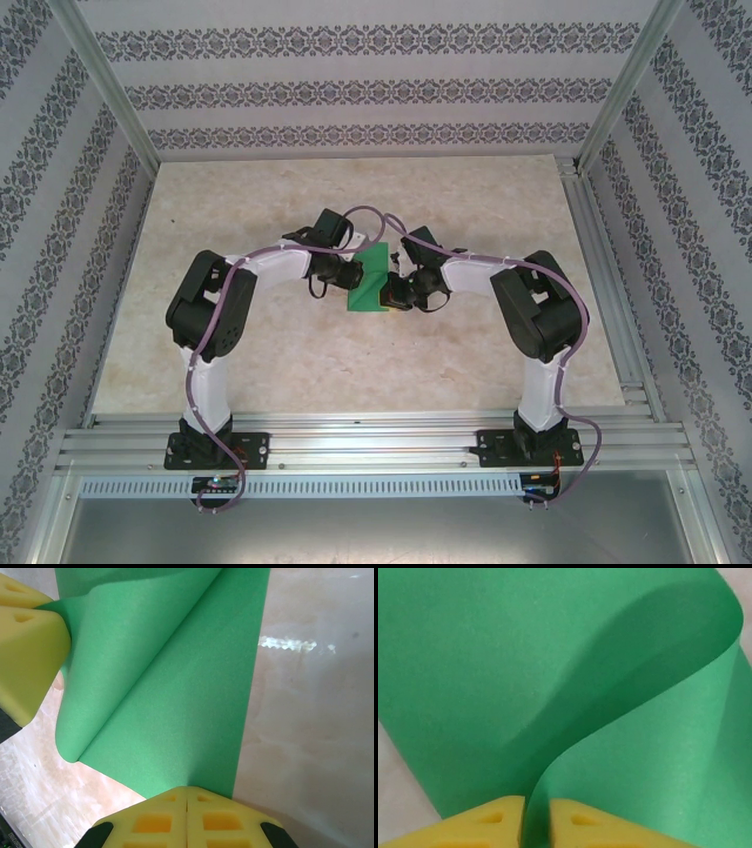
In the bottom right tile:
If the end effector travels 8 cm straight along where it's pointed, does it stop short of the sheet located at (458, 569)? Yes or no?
no
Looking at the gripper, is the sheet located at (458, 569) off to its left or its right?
left
